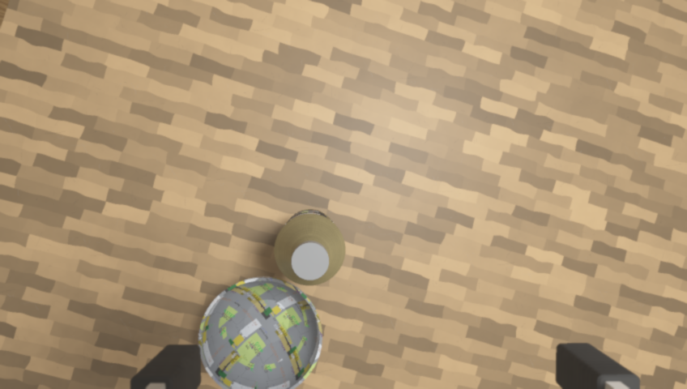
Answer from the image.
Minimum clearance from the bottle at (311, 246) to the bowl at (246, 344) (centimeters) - 2.2 cm
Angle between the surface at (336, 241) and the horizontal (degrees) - 62°
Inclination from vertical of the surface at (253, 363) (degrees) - 43°
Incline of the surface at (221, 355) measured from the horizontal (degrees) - 60°
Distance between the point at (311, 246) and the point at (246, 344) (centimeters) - 26.0 cm
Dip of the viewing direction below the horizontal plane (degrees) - 85°
